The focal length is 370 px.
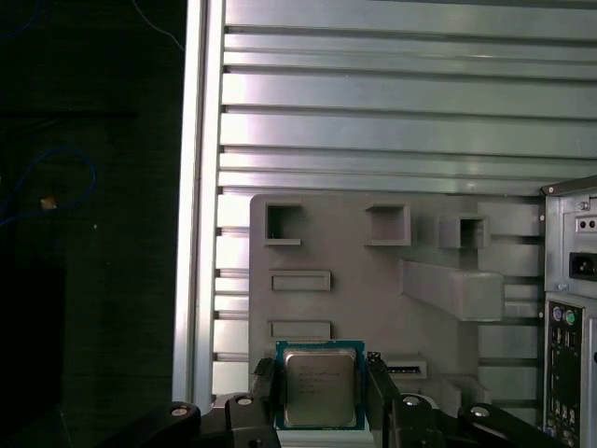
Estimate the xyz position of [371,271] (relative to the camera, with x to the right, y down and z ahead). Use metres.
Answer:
(0.069, 0.040, 0.349)

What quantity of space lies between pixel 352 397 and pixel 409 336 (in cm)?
21.7

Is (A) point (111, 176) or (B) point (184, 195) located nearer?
(B) point (184, 195)

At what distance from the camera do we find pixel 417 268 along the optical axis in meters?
0.303

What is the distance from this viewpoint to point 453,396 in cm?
31.5

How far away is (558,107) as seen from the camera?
0.365 meters

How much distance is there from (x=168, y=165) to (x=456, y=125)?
1.030m

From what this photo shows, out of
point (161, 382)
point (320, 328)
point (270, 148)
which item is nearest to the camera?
point (320, 328)

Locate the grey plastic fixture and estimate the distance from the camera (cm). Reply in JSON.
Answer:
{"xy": [372, 281], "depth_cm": 34.9}

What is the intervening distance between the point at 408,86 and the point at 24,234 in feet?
4.287

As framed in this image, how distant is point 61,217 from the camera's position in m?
1.195

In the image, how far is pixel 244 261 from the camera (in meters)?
0.355

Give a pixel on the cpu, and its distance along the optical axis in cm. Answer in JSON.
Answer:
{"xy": [319, 387], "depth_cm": 14.9}

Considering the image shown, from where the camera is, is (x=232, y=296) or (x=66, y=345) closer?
(x=232, y=296)

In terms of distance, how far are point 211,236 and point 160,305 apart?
36.85 inches

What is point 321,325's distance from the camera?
1.107ft

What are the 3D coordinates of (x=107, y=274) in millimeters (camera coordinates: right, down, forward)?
(-620, 150, 1188)

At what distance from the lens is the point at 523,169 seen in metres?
0.363

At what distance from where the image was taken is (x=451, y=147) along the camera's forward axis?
0.362 m
